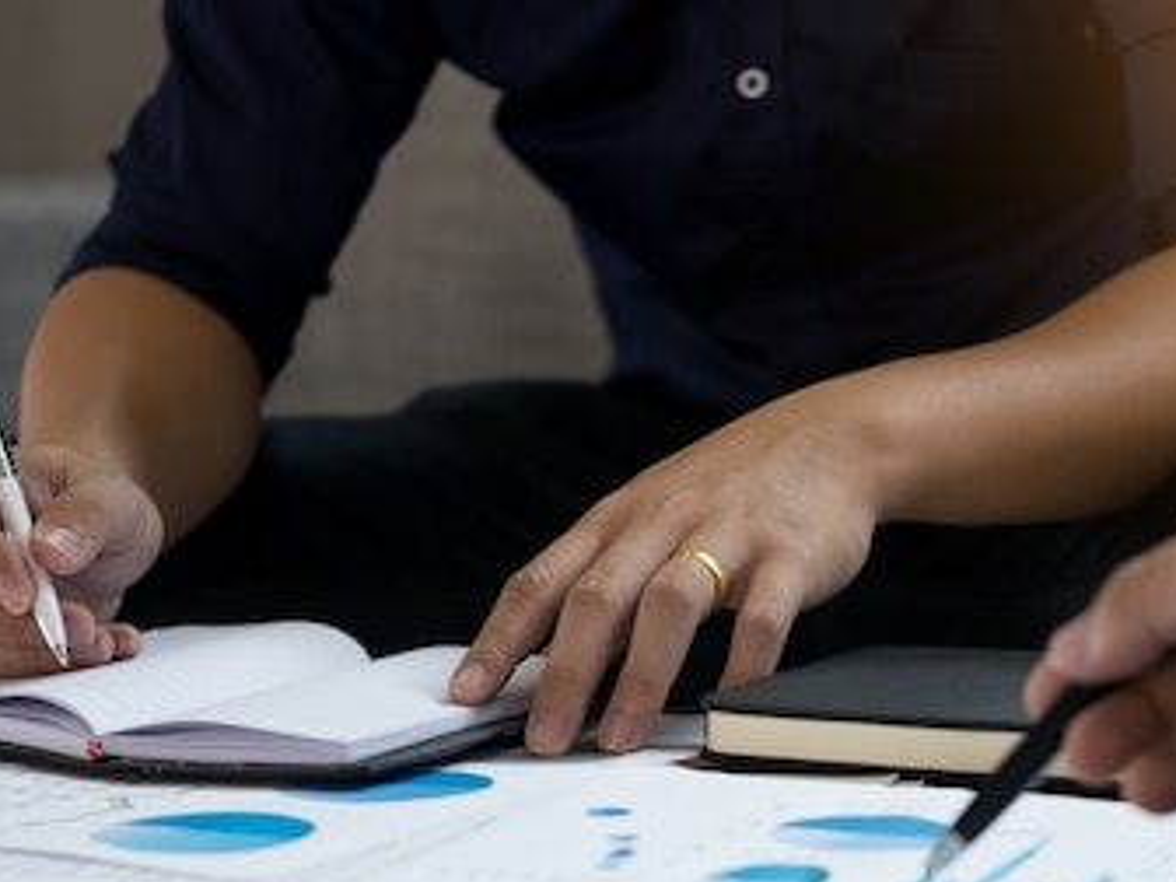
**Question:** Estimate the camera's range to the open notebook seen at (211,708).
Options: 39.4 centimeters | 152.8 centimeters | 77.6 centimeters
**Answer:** 152.8 centimeters

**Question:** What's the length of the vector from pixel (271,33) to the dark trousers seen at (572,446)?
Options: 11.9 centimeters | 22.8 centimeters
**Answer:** 22.8 centimeters

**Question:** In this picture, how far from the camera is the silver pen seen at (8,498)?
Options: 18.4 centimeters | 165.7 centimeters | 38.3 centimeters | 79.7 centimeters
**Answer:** 165.7 centimeters

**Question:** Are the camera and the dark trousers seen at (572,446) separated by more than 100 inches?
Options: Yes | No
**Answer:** No

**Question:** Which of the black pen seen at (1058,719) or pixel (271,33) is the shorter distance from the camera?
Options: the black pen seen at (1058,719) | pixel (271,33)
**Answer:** the black pen seen at (1058,719)

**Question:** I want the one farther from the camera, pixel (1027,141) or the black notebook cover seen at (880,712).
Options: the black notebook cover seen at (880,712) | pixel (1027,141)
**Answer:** pixel (1027,141)

